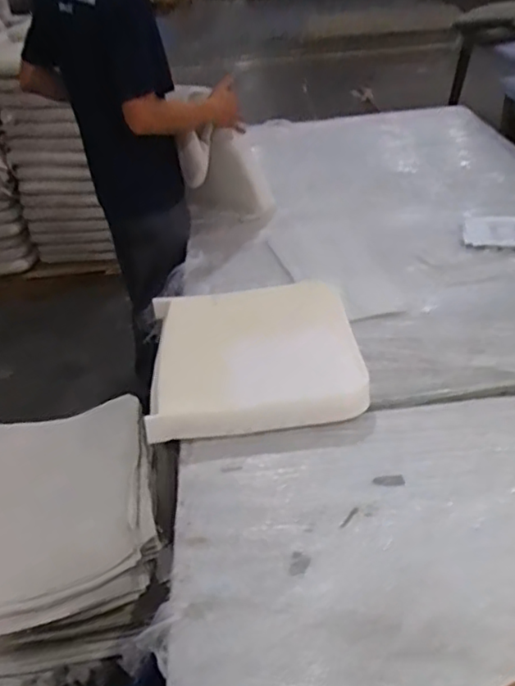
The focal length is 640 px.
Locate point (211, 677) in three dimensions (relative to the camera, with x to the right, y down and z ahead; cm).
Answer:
(-5.9, 43.2, 81.0)

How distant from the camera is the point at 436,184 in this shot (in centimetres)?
215.4

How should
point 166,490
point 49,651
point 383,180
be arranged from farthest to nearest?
point 383,180 → point 166,490 → point 49,651

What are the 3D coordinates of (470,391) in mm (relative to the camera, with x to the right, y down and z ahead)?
(414, 94, 1242)

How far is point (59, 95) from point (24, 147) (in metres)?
0.70

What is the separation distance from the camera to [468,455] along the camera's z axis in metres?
1.09

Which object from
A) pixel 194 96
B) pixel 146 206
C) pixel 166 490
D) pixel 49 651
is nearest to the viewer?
pixel 49 651

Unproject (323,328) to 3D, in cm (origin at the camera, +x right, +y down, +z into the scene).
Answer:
(13.5, -3.0, 130.3)

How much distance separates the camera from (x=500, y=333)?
4.511 ft

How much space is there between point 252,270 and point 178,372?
541 mm

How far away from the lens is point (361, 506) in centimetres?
101.7

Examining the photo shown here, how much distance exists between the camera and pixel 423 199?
205.6cm

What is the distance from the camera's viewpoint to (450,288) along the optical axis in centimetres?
158.2

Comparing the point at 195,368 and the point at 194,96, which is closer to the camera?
the point at 195,368

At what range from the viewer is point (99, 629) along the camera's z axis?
43.20 inches

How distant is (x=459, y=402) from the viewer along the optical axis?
47.90 inches

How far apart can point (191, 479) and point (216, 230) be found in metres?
1.06

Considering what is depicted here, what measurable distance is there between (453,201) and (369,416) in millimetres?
1111

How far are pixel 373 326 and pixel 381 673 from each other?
79.1 cm

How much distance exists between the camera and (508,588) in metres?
0.86

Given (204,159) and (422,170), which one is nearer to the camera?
(204,159)

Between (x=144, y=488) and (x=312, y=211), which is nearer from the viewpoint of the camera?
(x=144, y=488)

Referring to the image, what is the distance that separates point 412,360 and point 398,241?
578 millimetres
